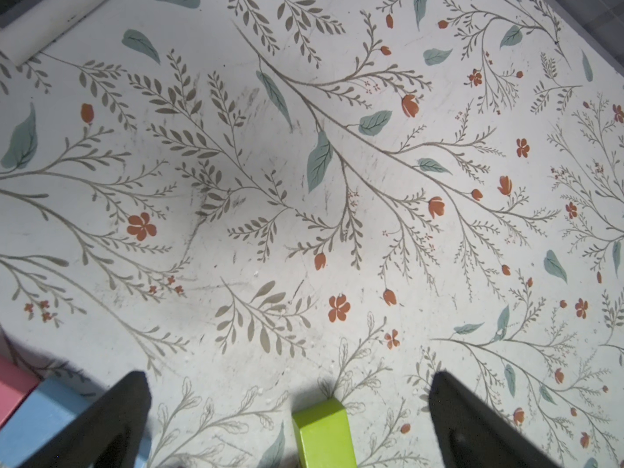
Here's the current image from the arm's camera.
**Q: how far are the fingertips from the green block?**
101 millimeters

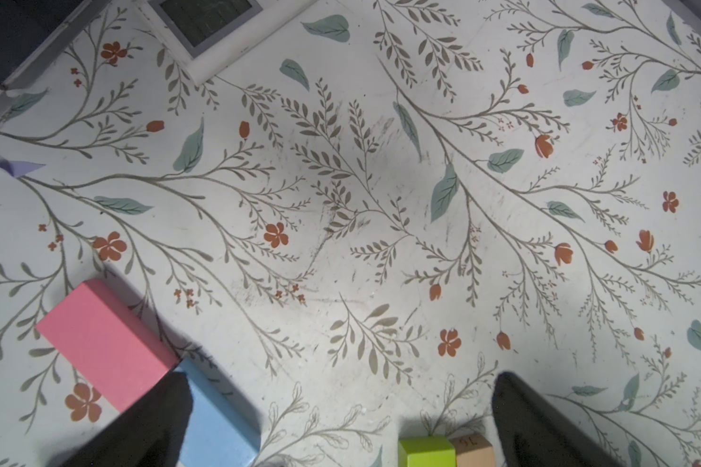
**Q: how far are the fingertips from the blue block @ (220,435)?**
109 millimeters

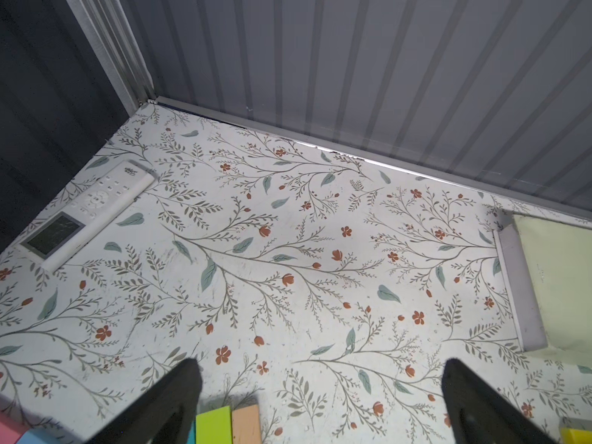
**Q: how far are the fingertips from the green block @ (215,430)?**
208 millimeters

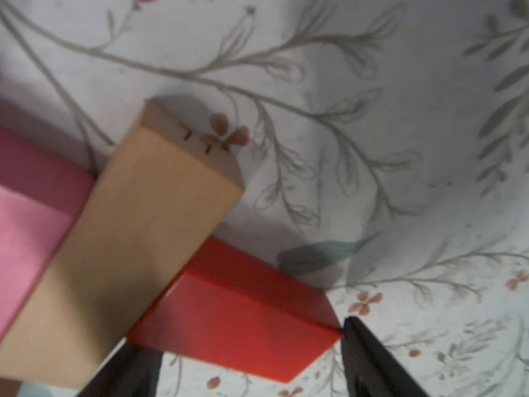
**Q: how far are the fingertips from the red block @ (239,324)?**
21 millimeters

